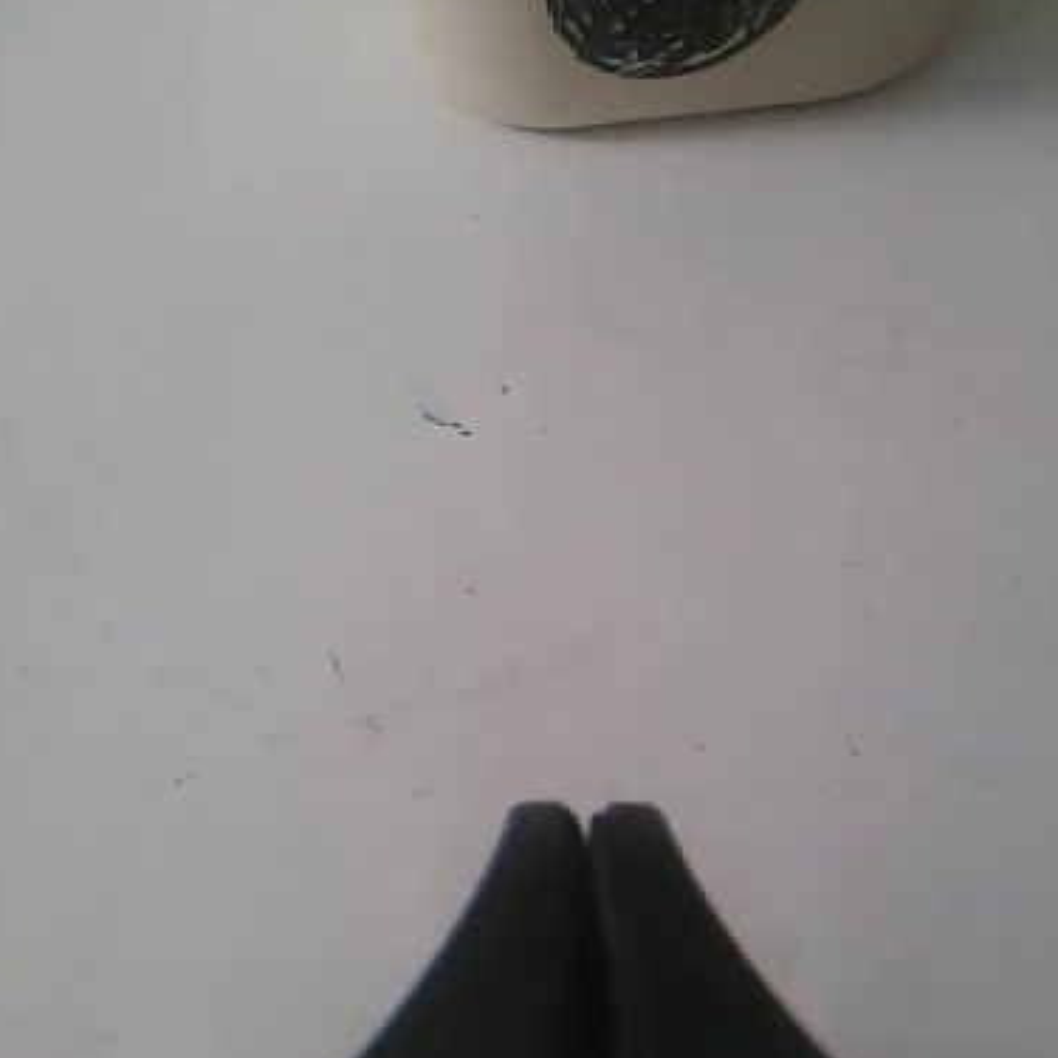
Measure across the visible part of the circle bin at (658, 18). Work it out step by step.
Real size ≈ 13.7 cm
Opposite edges: (421, 23), (949, 23)
Size in pixels = 949 - 421 = 528 px
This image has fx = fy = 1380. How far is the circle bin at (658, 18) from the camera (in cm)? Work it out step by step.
Distance = focal length × real size / size in pixels = 1380 × 13.7 / 528 = 35.8 cm
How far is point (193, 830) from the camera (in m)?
0.240
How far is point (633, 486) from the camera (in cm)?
28.7
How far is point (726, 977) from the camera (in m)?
0.089
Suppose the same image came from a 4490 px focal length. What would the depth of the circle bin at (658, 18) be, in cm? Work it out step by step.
Distance = focal length × real size / size in pixels = 4490 × 13.7 / 528 = 116.5 cm
